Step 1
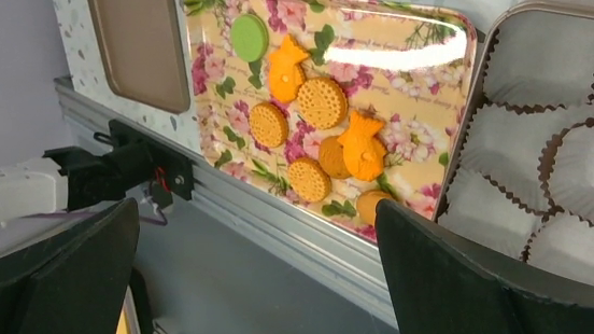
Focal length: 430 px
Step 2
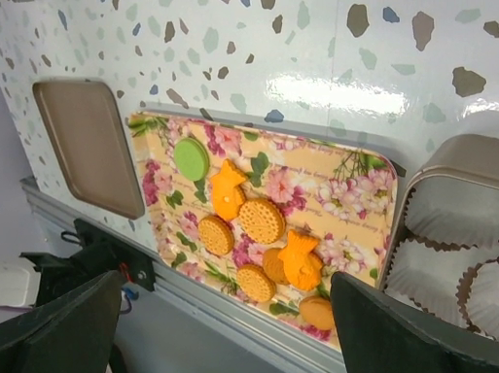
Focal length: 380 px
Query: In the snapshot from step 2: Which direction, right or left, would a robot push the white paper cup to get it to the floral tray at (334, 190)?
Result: Left
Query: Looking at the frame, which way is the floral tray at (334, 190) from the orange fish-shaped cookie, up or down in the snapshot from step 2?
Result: Up
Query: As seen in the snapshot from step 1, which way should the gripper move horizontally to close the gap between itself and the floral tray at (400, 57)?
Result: Right
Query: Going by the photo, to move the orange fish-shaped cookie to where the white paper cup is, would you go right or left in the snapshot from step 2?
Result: Right
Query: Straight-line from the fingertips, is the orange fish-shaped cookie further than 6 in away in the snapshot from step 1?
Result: Yes
